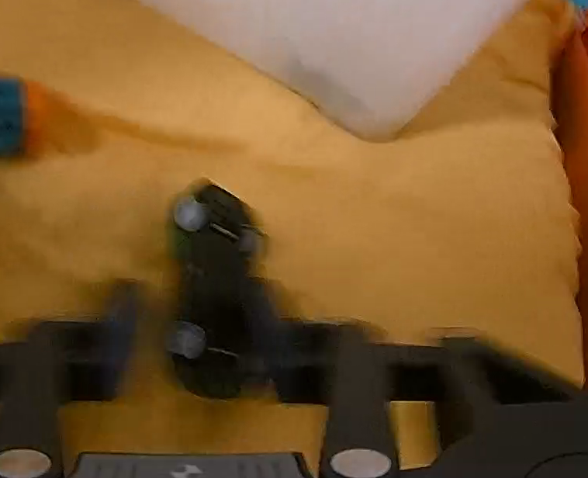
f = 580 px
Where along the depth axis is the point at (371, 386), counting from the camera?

about 8.2cm

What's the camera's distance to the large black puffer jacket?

The camera can't see the large black puffer jacket from here.

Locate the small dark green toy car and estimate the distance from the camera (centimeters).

(214, 299), 13.7cm

